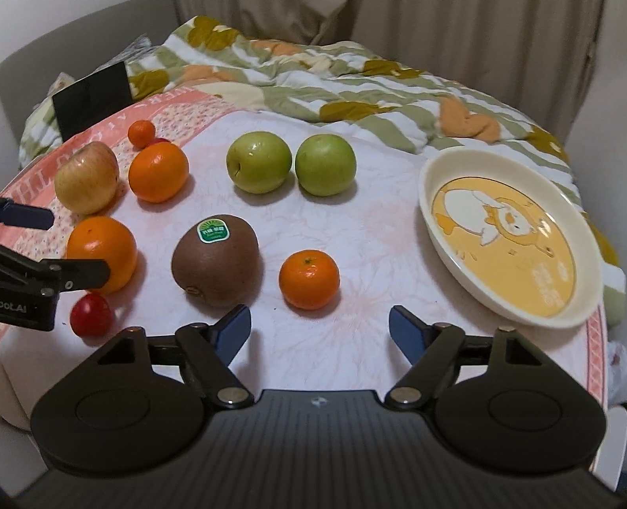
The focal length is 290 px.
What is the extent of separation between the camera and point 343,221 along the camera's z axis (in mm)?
235

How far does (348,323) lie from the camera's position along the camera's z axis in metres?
0.18

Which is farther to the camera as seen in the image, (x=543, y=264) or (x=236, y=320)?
(x=543, y=264)

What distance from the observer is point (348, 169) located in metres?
0.23

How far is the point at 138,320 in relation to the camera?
17.5 centimetres

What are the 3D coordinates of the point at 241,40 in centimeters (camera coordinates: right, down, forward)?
(-27.9, -80.8, 87.9)

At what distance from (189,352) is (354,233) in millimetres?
172

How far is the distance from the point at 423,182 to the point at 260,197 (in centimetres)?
13.7

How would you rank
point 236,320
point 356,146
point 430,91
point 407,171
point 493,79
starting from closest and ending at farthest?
point 236,320 → point 407,171 → point 356,146 → point 430,91 → point 493,79

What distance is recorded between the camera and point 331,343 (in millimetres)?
176

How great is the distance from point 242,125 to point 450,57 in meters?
1.21

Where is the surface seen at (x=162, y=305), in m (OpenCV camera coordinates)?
(-0.105, 0.036, 0.184)

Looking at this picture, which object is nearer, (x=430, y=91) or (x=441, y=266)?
(x=441, y=266)

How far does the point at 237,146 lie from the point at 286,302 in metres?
0.13

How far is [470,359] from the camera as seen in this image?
84 millimetres

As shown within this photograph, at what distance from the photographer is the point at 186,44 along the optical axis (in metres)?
0.88

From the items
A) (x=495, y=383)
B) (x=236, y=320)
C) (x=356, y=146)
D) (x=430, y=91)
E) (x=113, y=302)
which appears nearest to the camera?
(x=495, y=383)

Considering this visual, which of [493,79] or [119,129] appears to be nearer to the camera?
[119,129]

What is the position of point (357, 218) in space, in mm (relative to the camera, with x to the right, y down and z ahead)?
(36, -29, 238)

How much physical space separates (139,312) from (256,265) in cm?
9.4

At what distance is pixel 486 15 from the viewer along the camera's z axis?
2.469 ft

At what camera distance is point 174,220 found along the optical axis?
0.23 m

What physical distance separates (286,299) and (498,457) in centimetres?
15.7
